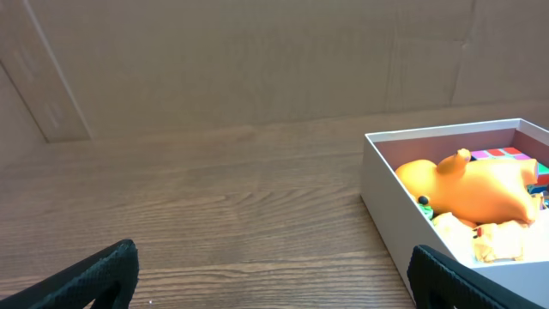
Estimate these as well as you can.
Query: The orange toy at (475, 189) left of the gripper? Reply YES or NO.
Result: NO.
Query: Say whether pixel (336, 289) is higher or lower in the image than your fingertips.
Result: Pixel (336, 289) is lower in the image.
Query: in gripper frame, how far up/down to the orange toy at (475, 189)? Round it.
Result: The gripper's vertical error to the orange toy at (475, 189), expressed in its own frame, is 7 cm down.
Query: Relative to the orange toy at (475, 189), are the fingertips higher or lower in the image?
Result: The fingertips are lower in the image.
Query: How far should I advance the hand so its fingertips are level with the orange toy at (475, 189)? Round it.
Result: The orange toy at (475, 189) lies ahead of the gripper tips, along the gripper axis, by 15 cm.
